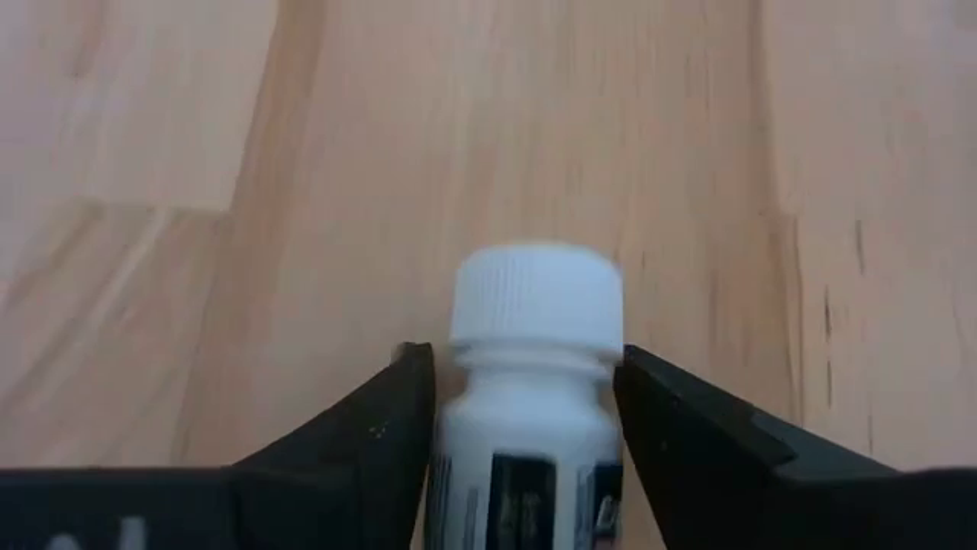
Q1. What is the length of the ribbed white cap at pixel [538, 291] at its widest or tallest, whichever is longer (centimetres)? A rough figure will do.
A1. 3 centimetres

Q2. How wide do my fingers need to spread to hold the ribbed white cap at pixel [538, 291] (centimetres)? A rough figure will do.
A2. 2 centimetres

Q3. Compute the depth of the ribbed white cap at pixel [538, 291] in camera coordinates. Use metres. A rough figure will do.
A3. 0.08 metres

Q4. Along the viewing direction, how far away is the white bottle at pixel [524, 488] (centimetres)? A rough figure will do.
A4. 7 centimetres

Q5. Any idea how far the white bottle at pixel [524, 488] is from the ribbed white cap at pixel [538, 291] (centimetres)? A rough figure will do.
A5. 3 centimetres

